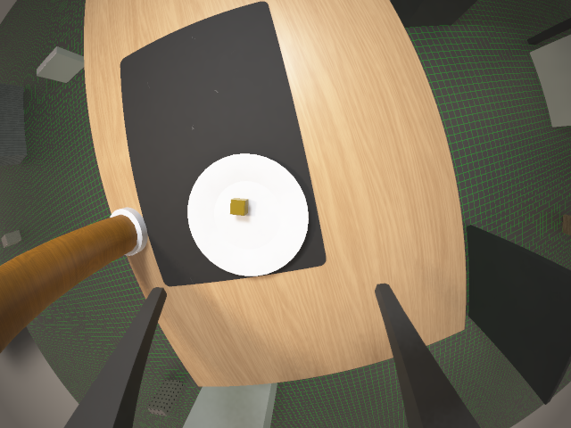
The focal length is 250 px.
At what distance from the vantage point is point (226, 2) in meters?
0.319

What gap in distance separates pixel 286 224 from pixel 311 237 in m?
0.045

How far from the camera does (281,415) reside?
1683 millimetres

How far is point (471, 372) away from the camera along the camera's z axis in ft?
4.801

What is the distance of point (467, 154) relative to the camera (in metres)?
1.182

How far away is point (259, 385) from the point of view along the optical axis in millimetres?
1272

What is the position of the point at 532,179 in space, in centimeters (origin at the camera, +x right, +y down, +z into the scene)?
(176.3, -24.5, 114.1)

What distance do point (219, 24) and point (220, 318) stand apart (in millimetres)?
529

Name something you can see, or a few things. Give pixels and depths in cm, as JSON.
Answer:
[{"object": "plate", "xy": [263, 222], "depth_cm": 38.0}, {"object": "cube", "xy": [239, 206], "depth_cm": 35.5}]

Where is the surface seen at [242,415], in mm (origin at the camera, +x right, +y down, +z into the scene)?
(-240, 1116, 1050)

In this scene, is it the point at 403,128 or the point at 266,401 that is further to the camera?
the point at 266,401

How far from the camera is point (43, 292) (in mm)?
171

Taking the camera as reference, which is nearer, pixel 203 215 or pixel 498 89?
pixel 203 215

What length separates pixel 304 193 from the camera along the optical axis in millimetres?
370

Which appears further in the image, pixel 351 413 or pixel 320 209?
pixel 351 413

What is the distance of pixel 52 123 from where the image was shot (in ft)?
4.542

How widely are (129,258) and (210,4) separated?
50.9 centimetres

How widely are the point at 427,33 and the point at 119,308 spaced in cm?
296.2
